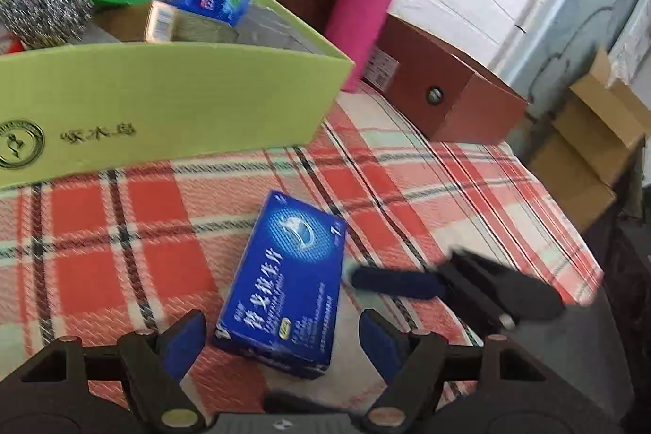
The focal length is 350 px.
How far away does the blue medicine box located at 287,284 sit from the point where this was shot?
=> Looks like 175 millimeters.
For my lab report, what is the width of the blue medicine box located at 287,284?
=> Around 55 millimeters across.
